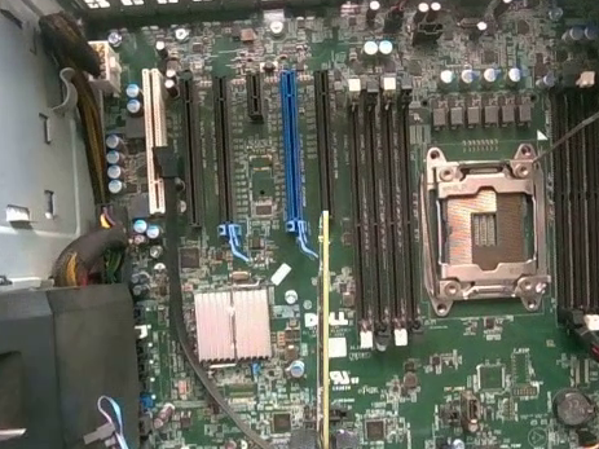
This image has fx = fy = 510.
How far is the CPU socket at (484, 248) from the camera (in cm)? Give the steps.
True size ≈ 8.4 cm
Edges: (481, 161), (487, 298)
Size in the image = √((487 - 481)² + (298 - 161)²) = 137 px
Distance = focal length × true size / size in the image = 510 × 8.4 / 137 = 31.3 cm
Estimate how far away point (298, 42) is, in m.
0.312
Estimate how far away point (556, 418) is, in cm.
31.7
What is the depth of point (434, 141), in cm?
31.3
